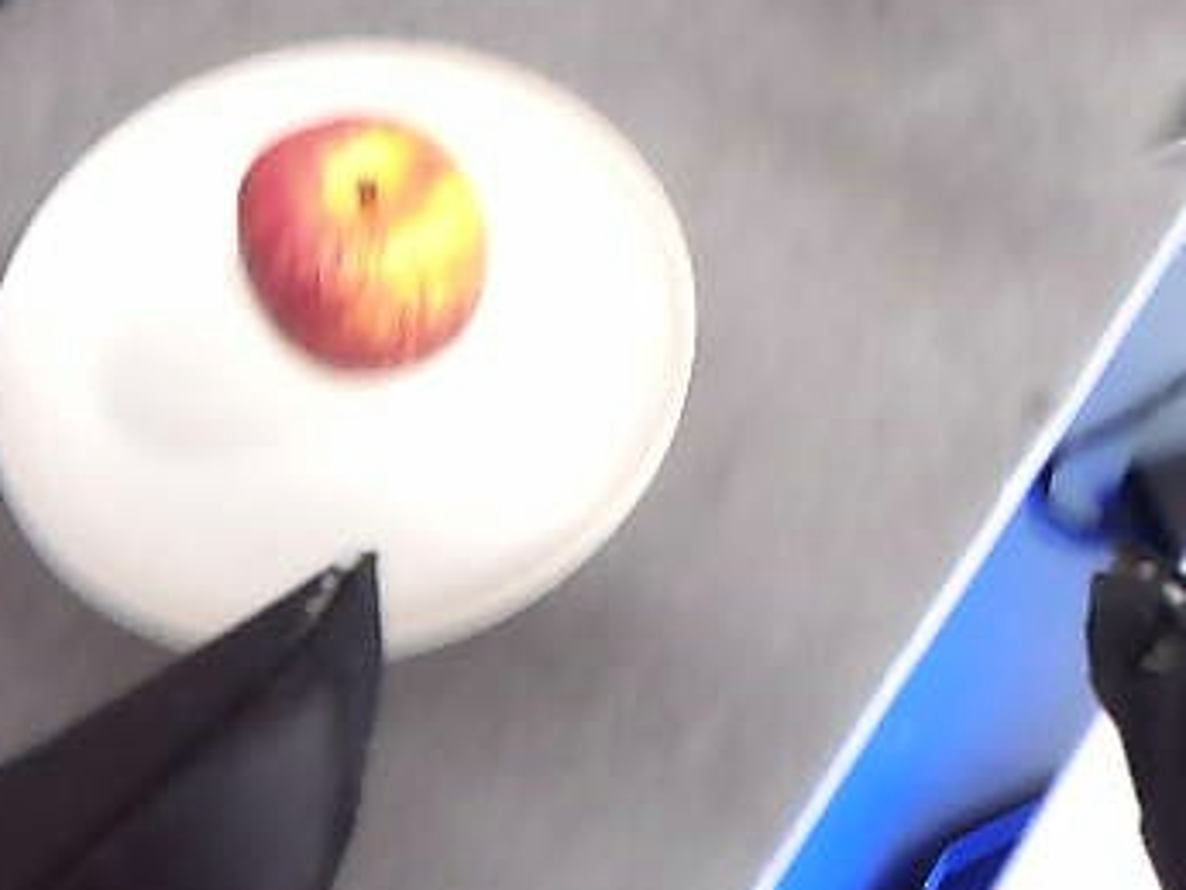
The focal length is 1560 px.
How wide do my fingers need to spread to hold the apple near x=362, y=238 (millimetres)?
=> Approximately 67 millimetres.
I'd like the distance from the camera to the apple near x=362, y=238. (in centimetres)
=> Close to 42.8 centimetres.
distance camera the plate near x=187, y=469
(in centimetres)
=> It's roughly 45.1 centimetres from the lens.
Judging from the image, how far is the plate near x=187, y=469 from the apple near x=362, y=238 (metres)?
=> Estimated: 0.089 metres.
